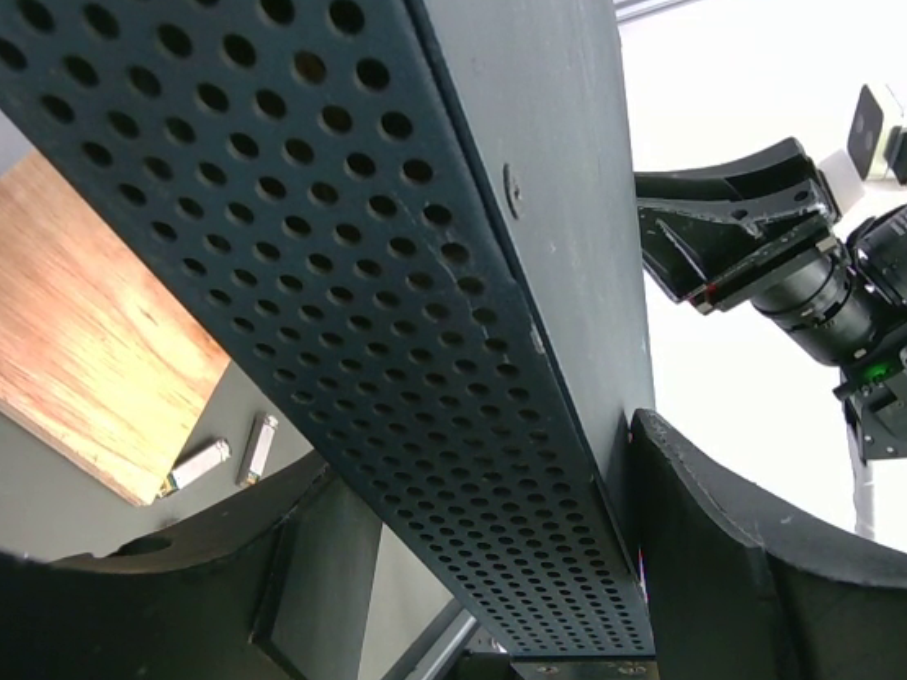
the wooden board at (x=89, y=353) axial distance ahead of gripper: 13.6 cm
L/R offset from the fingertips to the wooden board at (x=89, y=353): 23.0 cm to the left
